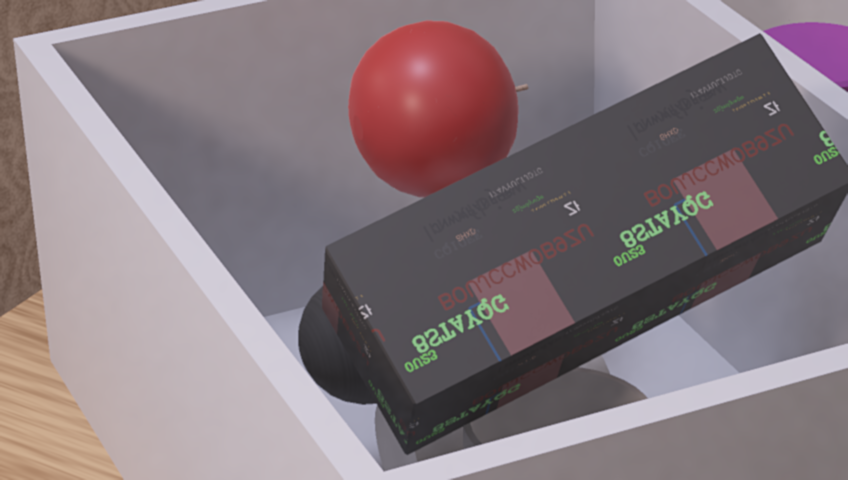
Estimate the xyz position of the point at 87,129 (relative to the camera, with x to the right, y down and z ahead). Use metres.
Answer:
(-0.140, -0.046, 1.061)

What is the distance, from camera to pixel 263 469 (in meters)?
0.921

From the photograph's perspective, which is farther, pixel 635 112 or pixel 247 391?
pixel 635 112

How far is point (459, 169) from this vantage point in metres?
1.099

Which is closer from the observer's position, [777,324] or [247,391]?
[247,391]

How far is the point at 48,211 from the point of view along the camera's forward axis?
3.789ft

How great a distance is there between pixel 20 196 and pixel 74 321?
1.228ft

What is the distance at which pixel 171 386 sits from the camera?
1.018 m

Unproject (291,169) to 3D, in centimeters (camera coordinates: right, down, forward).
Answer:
(-6.3, -3.4, 121.8)

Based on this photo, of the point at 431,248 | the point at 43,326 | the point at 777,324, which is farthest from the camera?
the point at 43,326

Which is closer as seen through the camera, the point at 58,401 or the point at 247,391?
the point at 247,391

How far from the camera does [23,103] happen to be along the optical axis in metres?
1.152

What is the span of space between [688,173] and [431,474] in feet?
0.665

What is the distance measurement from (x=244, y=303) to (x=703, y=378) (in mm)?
326

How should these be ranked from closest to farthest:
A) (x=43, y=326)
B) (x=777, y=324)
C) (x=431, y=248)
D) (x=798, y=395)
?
1. (x=798, y=395)
2. (x=431, y=248)
3. (x=777, y=324)
4. (x=43, y=326)

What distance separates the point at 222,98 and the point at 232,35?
31 mm

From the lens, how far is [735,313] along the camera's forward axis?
3.883 ft

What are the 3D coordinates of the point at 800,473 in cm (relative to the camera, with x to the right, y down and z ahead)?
(13.3, 8.2, 89.9)

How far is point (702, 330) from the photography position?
1220mm

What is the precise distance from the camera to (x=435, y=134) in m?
1.088

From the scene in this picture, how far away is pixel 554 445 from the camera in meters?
0.848

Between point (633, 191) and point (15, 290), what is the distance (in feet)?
2.142

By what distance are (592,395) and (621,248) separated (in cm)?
9.6
